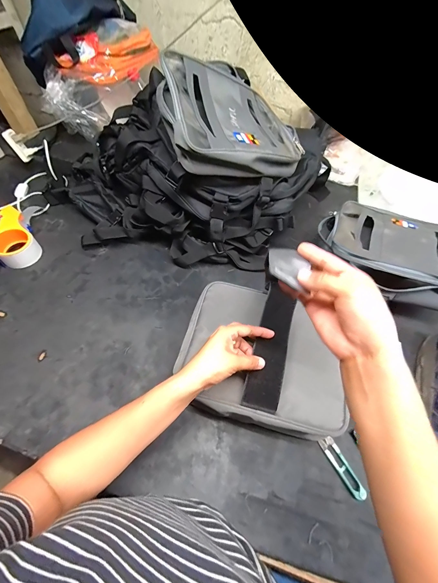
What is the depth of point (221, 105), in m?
0.464
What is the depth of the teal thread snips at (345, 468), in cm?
38.1
